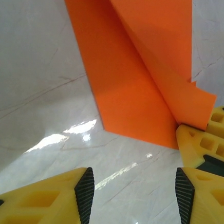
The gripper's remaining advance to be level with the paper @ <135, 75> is 0.06 metres.
